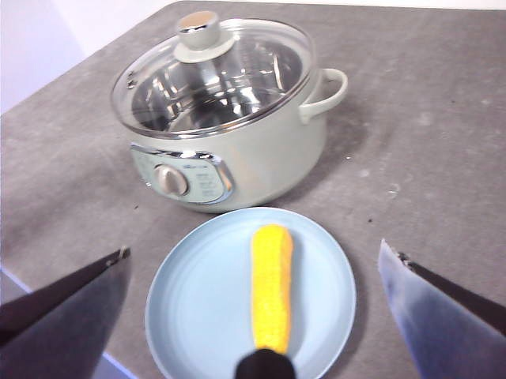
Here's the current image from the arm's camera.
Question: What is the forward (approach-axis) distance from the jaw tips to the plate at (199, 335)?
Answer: 14.7 centimeters

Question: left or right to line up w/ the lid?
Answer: left

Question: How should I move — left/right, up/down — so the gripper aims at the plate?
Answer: 5.6 centimeters to the left and 17.8 centimeters down

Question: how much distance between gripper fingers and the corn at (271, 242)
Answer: 22.2 centimeters

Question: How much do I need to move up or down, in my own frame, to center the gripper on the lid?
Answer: 3.8 centimeters up

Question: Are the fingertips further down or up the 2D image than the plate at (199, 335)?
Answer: up

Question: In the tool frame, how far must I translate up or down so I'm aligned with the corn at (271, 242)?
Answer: 10.6 centimeters down

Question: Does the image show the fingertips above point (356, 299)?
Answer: yes

